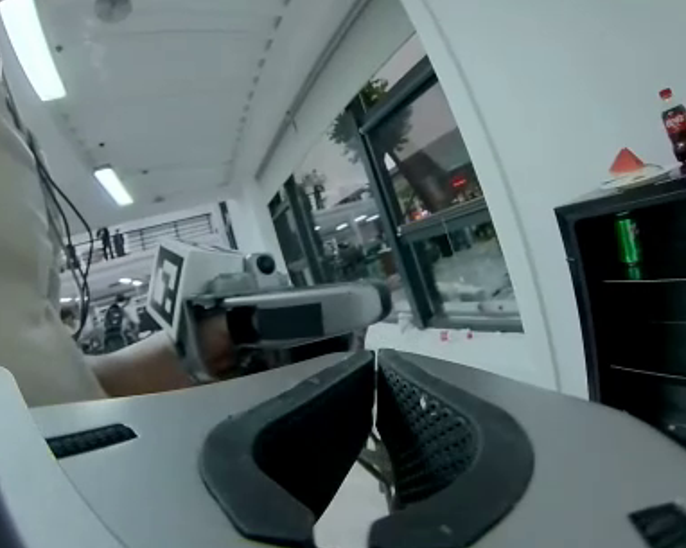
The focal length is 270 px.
<question>In this picture, how far from the camera is the spot at column 336, row 304? Roughly is fine.</question>
<answer>approximately 0.15 meters</answer>
<question>depth check: the spot at column 589, row 141 vs the spot at column 431, row 85, which is farther</question>
<answer>the spot at column 431, row 85</answer>
<question>the depth at the spot at column 474, row 114? Roughly is fine.</question>
<answer>approximately 0.78 meters</answer>
<question>How far does the spot at column 388, row 247 lie from the point of view of this shot? Roughly is fine.</question>
<answer>approximately 1.92 meters</answer>
